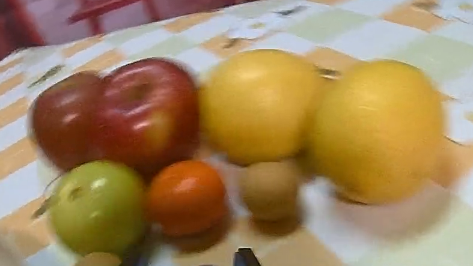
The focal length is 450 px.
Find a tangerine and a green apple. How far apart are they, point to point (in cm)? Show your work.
Tangerine: pixel (187, 197), depth ≈ 18.8 cm
Green apple: pixel (99, 206), depth ≈ 18.7 cm
Offset across the image ≈ 3.8 cm
Depth offset = 18.8 - 18.7 = 0.1 cm
Straight-line distance = √(offset across the image² + depth offset²) = √(3.8² + 0.1²) = 3.8 cm
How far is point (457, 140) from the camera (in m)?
0.180
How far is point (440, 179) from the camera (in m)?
0.167
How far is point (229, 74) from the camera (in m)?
0.204
